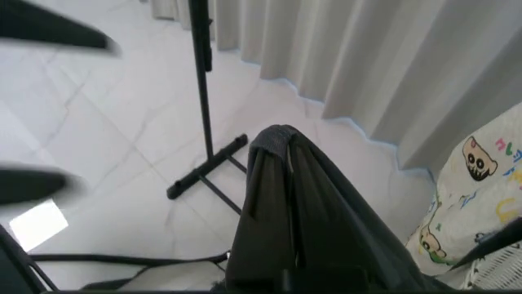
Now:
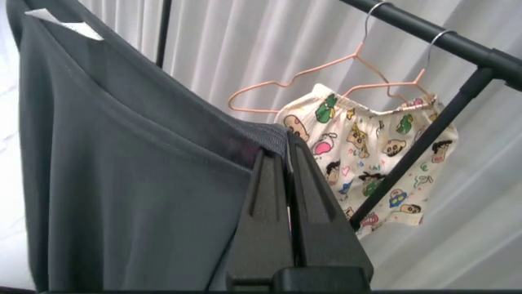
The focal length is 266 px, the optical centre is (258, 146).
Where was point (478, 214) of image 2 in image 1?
out of view
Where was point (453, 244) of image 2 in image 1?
out of view
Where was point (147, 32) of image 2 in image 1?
out of view
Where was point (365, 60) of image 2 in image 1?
out of view
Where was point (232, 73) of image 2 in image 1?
out of view
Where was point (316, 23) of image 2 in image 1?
out of view
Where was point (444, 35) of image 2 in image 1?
out of view
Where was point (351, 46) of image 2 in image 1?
out of view
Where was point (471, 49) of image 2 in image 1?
out of view
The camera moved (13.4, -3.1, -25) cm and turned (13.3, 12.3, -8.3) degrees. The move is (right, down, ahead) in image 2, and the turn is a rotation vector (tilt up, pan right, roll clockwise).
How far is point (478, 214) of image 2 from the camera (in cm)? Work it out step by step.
Same point in image 1: out of view, so can't triangulate
Estimated depth ≈ 97.8 cm
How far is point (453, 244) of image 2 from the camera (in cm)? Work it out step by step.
Same point in image 1: out of view, so can't triangulate
Estimated depth ≈ 105.0 cm
